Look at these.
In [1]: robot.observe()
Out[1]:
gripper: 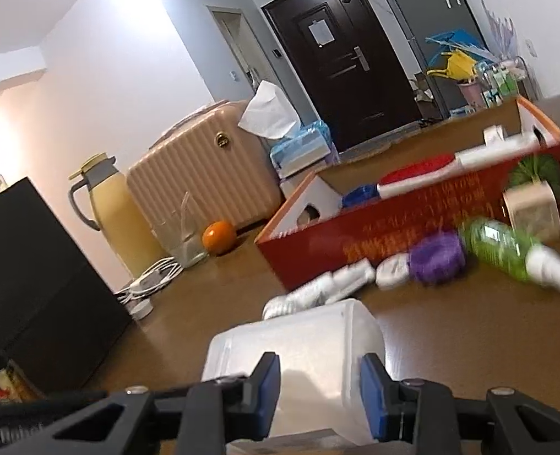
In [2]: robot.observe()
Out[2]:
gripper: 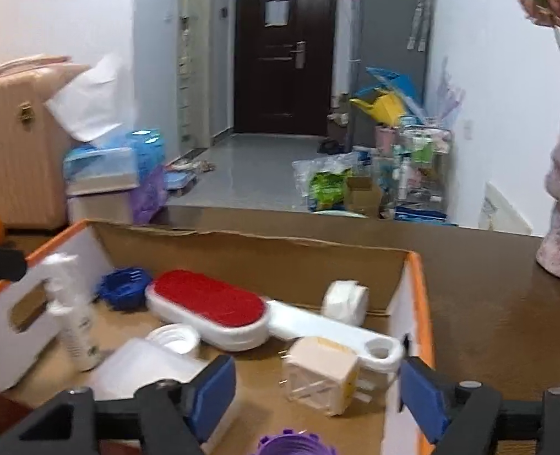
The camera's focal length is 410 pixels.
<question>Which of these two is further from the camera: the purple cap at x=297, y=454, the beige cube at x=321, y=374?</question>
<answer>the beige cube</answer>
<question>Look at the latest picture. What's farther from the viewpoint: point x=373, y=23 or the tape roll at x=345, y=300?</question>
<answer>point x=373, y=23</answer>
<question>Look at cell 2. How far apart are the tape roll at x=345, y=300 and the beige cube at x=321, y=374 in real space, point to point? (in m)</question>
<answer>roughly 0.081 m</answer>
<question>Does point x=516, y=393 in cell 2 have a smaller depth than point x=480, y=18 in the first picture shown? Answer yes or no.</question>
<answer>yes</answer>
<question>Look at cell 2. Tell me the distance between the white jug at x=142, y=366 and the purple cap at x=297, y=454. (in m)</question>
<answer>roughly 0.115 m</answer>
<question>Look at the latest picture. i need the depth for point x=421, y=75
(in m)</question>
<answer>roughly 2.638 m</answer>
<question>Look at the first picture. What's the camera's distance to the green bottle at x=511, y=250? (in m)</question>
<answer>roughly 0.264 m</answer>
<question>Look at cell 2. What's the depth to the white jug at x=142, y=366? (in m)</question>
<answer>roughly 0.240 m</answer>
